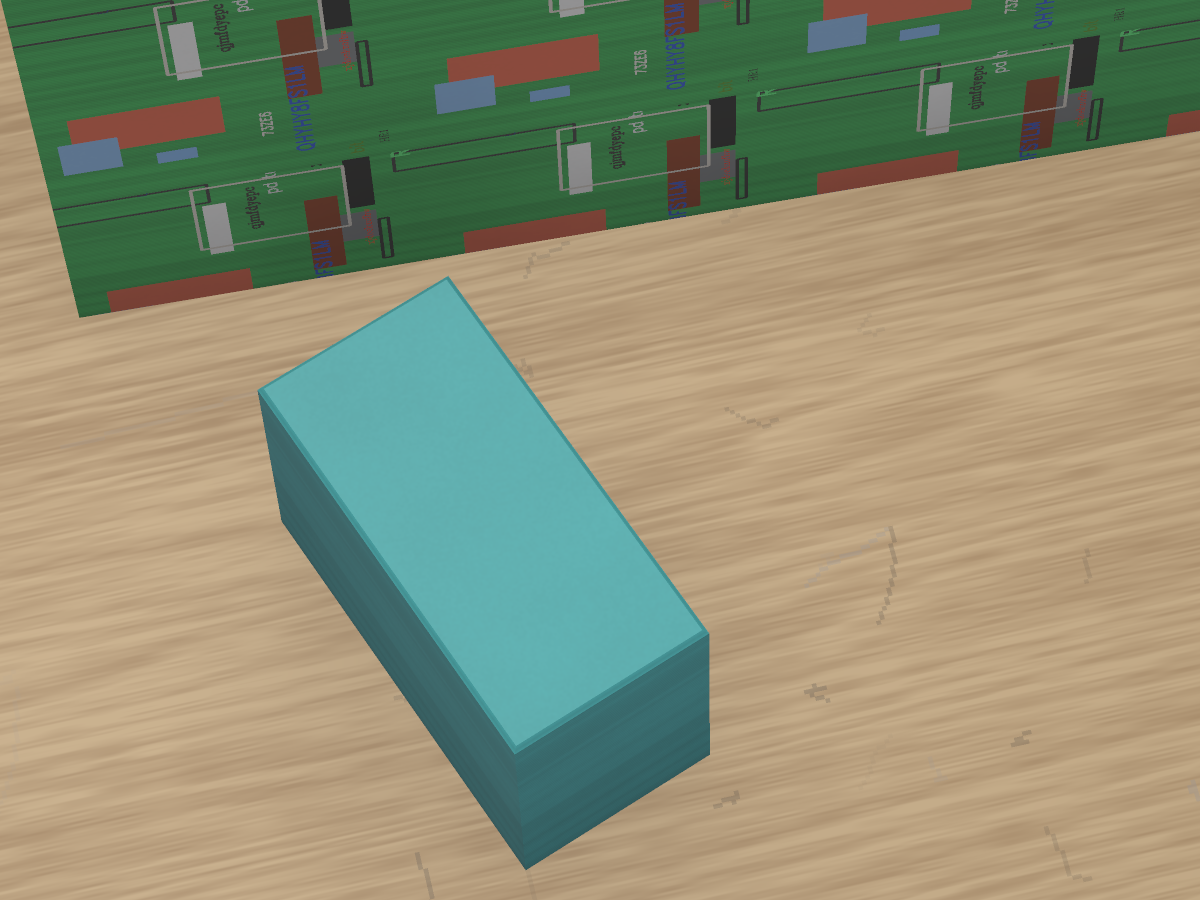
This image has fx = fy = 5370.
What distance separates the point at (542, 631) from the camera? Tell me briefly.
About 83.5 cm from the camera.
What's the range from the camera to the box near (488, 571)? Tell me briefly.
Estimated at 84.0 cm.
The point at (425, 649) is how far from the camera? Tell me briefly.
84.7 cm.
